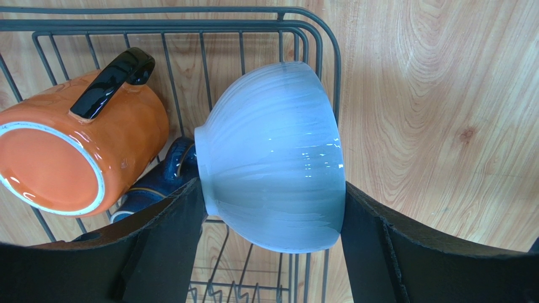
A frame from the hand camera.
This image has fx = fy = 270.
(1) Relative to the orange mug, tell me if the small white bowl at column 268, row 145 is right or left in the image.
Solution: right
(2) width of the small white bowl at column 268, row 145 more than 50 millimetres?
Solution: yes
